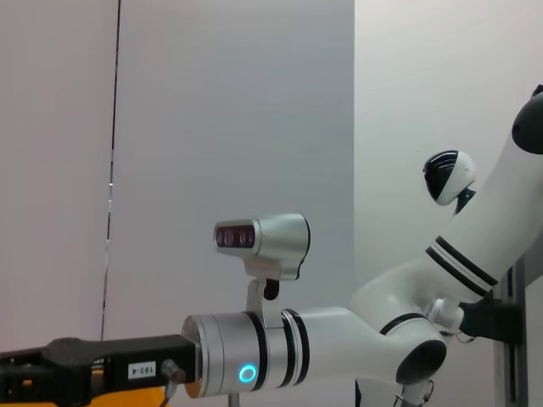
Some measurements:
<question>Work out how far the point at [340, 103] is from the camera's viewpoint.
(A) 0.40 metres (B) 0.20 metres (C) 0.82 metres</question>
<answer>C</answer>
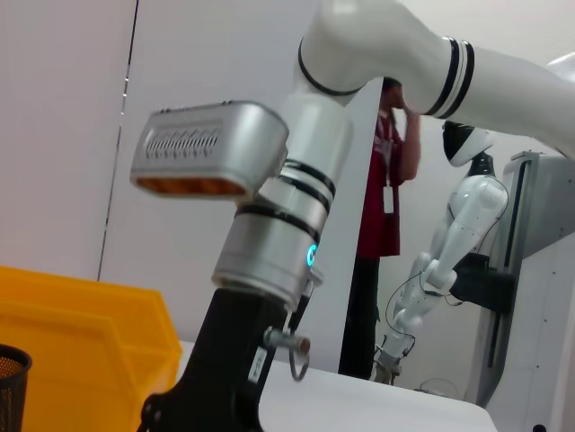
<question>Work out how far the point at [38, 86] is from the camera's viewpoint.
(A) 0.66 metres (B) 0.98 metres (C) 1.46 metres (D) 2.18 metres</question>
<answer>A</answer>
